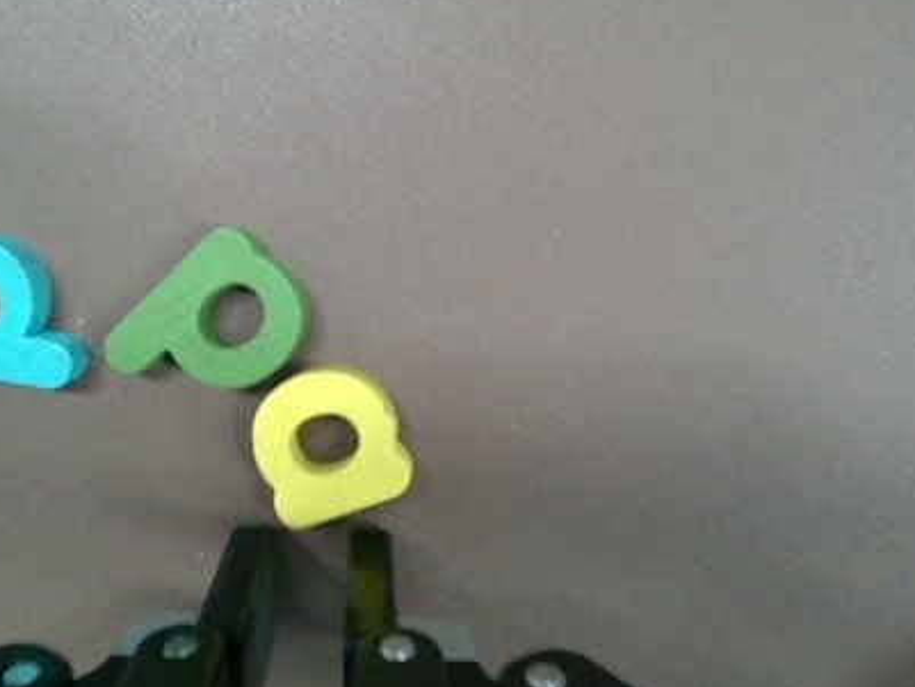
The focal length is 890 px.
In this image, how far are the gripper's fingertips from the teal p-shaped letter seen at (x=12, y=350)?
6.9 centimetres.
